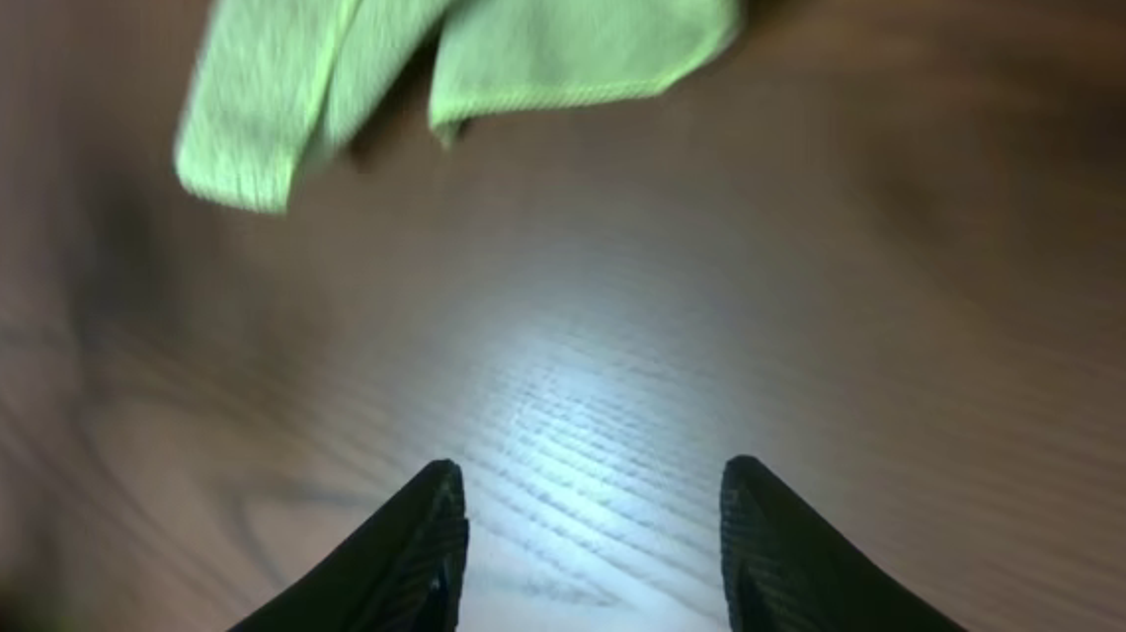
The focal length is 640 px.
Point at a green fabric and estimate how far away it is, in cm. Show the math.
Pixel: (583, 8)
Opposite edges: (198, 66), (698, 66)
Size in pixels = 698 - 198 = 500 px
True size ~ 15.2 cm
Depth = focal length * true size / size in pixels = 640 * 15.2 / 500 = 19.5 cm
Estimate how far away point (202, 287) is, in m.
0.275
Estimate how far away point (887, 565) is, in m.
0.181
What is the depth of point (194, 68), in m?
0.265
